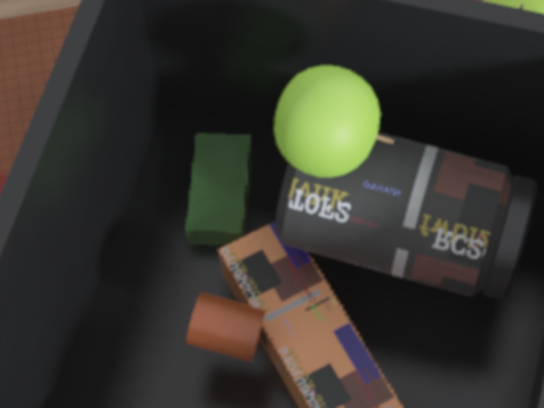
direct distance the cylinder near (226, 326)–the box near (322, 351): 2.4 inches.
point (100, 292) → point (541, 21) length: 12.6 inches.
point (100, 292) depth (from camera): 35.2 inches.
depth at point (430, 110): 34.2 inches.
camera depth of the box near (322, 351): 32.5 inches.
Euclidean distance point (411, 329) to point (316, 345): 2.9 inches.
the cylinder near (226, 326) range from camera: 31.8 inches.
